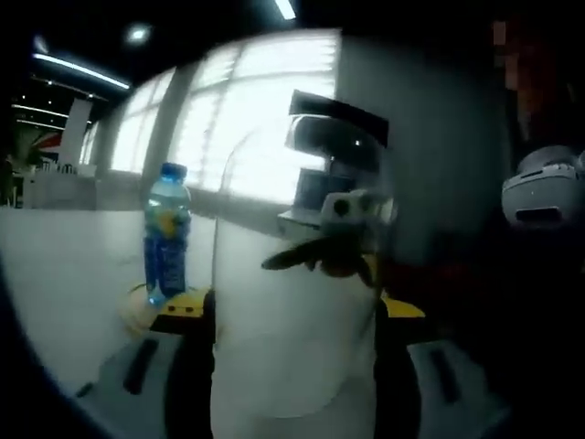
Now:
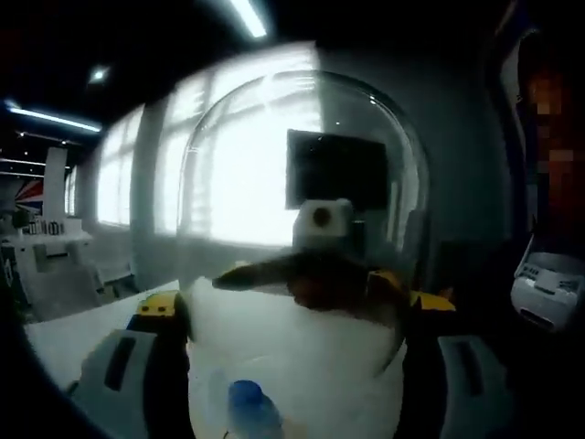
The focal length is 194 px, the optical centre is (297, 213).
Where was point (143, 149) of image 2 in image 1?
[167, 108]
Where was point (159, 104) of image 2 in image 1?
[188, 68]
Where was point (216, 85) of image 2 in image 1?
[246, 56]
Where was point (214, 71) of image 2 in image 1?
[245, 44]
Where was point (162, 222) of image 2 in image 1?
hidden
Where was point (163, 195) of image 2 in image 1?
[180, 147]
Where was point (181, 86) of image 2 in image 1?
[213, 54]
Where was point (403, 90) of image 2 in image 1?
[414, 78]
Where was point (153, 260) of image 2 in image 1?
hidden
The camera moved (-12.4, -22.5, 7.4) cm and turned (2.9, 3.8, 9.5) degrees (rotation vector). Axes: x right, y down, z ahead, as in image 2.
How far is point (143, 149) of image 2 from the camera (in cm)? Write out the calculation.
Same point in image 1: (167, 108)
Lens distortion: too large to triangulate
Depth: about 182.2 cm
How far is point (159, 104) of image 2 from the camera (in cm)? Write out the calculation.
Same point in image 1: (188, 68)
Lens distortion: too large to triangulate
Depth: about 182.2 cm
